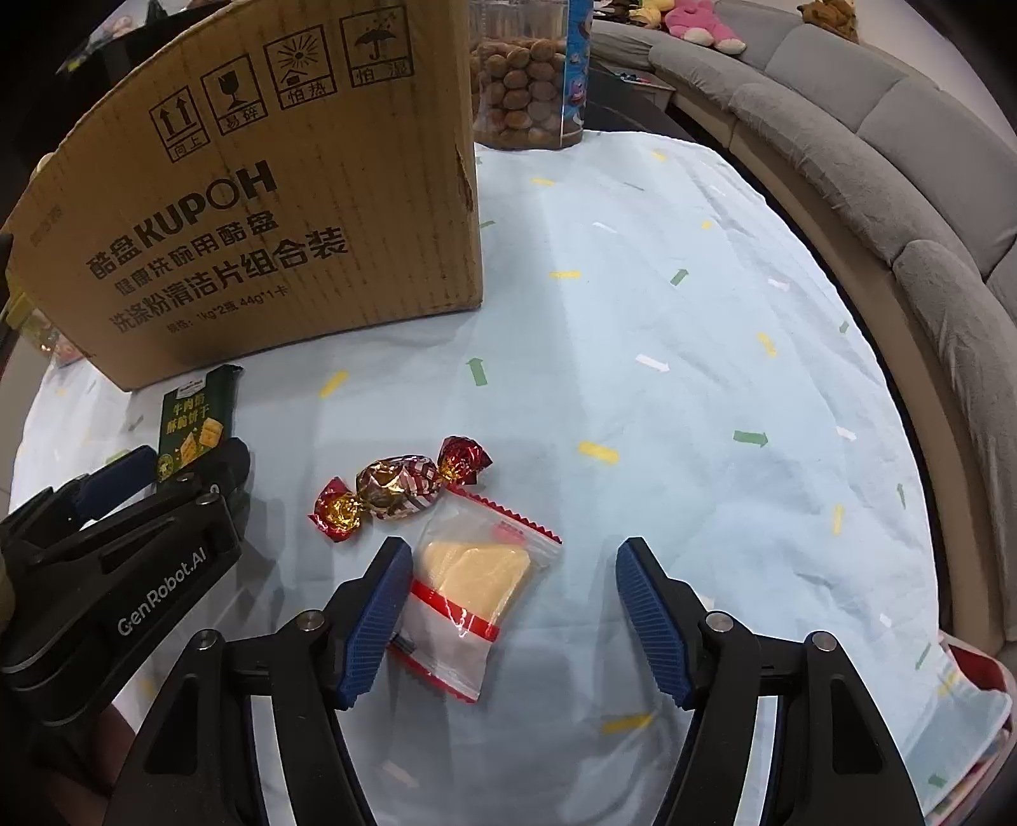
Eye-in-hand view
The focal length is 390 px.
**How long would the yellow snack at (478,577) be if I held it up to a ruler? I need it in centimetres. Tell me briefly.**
The estimate for the length of the yellow snack at (478,577) is 3.1 cm.

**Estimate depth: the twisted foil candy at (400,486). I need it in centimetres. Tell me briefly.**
The camera is separated from the twisted foil candy at (400,486) by 11.9 cm.

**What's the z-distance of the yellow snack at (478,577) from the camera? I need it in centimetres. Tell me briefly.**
The depth of the yellow snack at (478,577) is 11.4 cm.

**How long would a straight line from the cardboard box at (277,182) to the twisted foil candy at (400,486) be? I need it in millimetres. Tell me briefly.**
The cardboard box at (277,182) and the twisted foil candy at (400,486) are 108 mm apart.

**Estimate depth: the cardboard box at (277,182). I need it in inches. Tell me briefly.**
From the viewpoint of this photo, the cardboard box at (277,182) is 3.4 in away.

